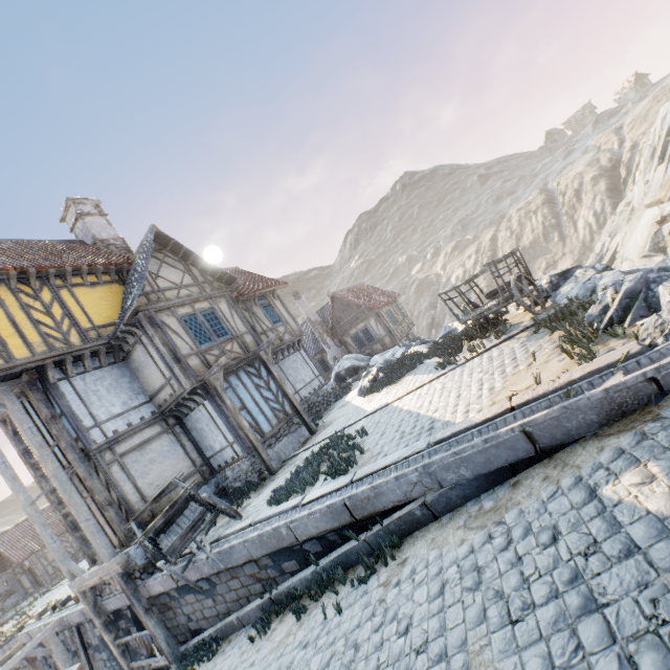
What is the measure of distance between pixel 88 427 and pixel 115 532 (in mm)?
3465

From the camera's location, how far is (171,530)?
30.7 ft

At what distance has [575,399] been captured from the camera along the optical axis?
4004mm

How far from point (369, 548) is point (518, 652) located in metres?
3.37

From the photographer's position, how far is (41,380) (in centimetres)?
1016

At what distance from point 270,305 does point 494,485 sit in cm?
1494

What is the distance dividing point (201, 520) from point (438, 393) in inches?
265

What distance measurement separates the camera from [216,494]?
468 inches

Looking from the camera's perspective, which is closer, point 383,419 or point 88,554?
point 383,419

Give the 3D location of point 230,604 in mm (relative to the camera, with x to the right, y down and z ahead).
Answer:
(-2536, 6563, 8156)

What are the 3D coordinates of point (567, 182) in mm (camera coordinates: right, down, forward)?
(33484, -21896, 48156)

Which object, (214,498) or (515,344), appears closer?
(515,344)

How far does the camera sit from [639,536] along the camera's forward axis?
2.71 meters

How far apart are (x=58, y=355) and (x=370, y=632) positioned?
36.6 feet

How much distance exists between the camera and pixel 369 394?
1348cm

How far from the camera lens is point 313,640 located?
5172 mm

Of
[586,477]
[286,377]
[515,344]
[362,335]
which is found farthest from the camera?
[362,335]

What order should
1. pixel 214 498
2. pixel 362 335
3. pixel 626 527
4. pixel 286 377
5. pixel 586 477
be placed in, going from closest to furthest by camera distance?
pixel 626 527 < pixel 586 477 < pixel 214 498 < pixel 286 377 < pixel 362 335

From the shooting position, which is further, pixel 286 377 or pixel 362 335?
pixel 362 335

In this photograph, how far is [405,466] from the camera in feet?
17.7

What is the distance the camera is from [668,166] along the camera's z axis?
26938 mm

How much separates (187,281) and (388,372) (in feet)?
28.7

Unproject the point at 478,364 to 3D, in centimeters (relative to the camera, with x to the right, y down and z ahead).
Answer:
(339, 70, 789)
